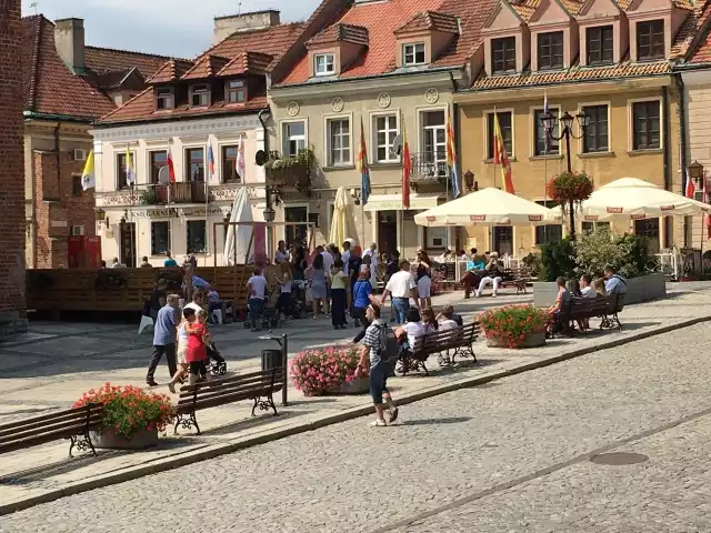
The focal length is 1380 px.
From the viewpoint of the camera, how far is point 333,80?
156 feet

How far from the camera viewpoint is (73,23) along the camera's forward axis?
195 ft

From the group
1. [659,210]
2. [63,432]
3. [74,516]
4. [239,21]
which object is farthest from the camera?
[239,21]

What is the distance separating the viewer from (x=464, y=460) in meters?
14.1

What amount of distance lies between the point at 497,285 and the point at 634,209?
4.11m

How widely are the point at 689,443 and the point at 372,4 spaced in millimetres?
39127

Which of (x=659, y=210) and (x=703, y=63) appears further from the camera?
(x=703, y=63)

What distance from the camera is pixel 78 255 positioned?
4866 centimetres

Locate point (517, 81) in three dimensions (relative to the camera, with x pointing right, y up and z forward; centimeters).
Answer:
(516, 591, 4403)

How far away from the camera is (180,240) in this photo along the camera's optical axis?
5119cm

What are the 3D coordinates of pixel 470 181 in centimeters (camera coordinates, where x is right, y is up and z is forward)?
(370, 274, 4441)

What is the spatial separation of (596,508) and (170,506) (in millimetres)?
3898

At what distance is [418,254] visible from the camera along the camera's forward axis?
33.6 metres

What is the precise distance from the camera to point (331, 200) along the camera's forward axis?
4769 centimetres

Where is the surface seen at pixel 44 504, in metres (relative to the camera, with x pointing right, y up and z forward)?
(-2.96, -2.28, 13.16)

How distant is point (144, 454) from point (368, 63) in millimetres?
34012

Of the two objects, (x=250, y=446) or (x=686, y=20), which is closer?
(x=250, y=446)

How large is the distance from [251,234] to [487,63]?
13734 mm

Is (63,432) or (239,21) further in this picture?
(239,21)

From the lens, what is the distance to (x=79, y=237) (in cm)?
5009

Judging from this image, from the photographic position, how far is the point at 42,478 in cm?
1423

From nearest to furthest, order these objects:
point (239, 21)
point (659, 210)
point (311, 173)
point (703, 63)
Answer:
point (659, 210)
point (703, 63)
point (311, 173)
point (239, 21)

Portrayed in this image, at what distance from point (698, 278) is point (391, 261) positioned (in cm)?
947
